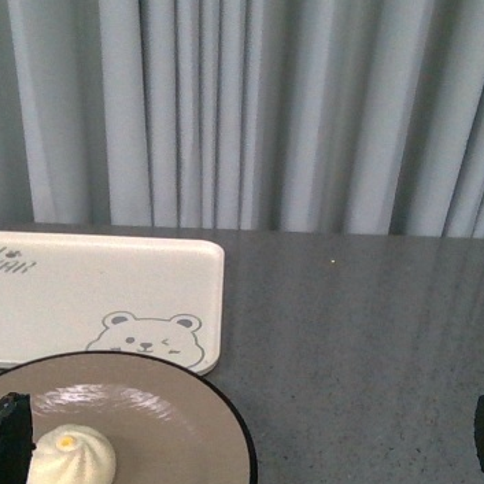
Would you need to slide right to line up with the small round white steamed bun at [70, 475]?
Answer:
No.
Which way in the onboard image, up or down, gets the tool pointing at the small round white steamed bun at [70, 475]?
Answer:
Down.
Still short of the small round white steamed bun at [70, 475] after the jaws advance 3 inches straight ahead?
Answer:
Yes.
